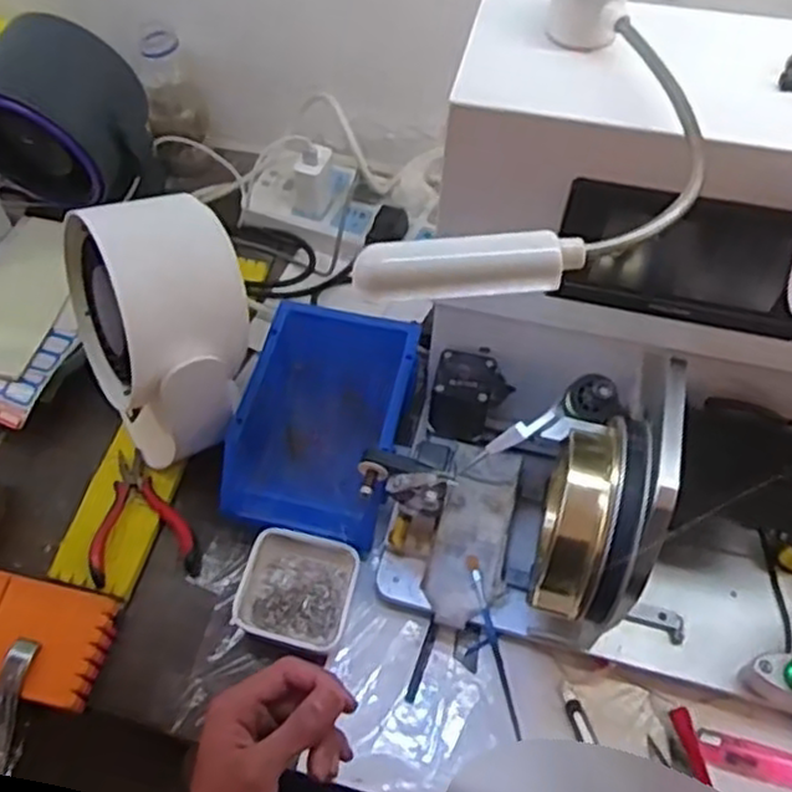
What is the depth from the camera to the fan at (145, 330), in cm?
63.6
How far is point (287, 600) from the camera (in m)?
0.589
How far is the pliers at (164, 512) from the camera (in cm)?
65.7
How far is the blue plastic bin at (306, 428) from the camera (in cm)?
65.1
